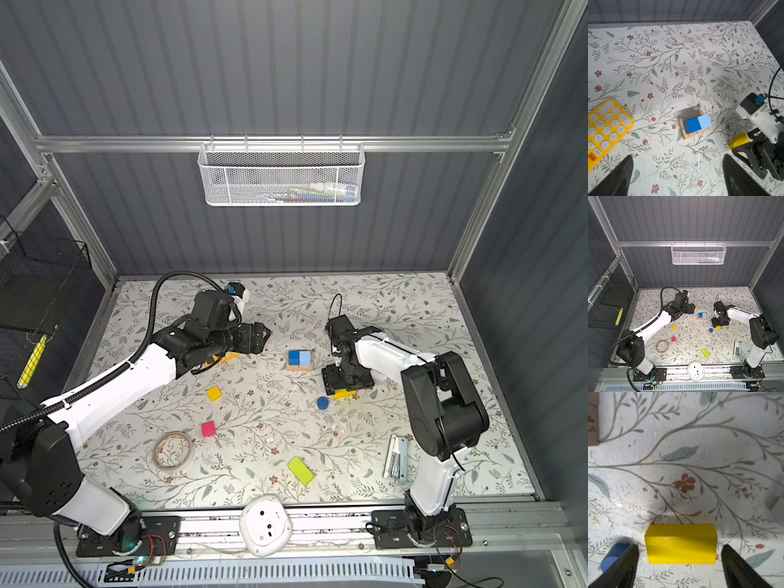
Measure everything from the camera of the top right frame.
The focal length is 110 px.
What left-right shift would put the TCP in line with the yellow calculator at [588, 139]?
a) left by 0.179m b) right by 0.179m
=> a)
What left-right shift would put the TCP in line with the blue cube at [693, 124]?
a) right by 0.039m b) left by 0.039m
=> a)
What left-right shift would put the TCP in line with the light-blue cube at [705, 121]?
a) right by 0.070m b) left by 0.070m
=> a)
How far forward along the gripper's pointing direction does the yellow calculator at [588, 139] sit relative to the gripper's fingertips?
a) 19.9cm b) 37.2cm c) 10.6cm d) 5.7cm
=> c)
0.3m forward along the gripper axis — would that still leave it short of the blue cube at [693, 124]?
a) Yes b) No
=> b)
